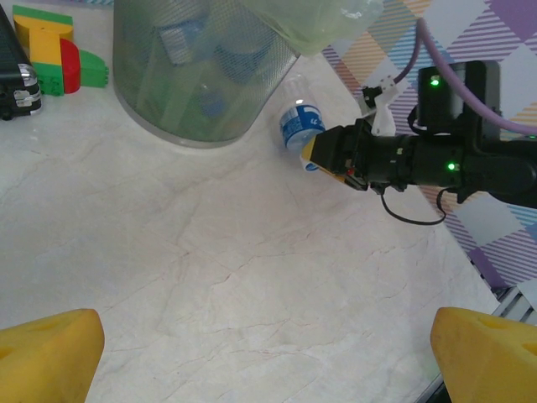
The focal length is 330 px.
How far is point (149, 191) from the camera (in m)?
0.40
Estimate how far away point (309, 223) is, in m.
0.48
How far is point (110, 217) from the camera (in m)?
0.36
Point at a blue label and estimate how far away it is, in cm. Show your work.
Pixel: (300, 117)
Edges: (281, 129), (321, 114)
Size in the image = √((321 - 281)² + (129 - 114)²) = 43 px
Real size ≈ 6.1 cm
Depth = focal length × real size / size in the image = 330 × 6.1 / 43 = 46.8 cm
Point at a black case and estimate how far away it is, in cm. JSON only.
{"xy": [19, 87], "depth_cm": 33.3}
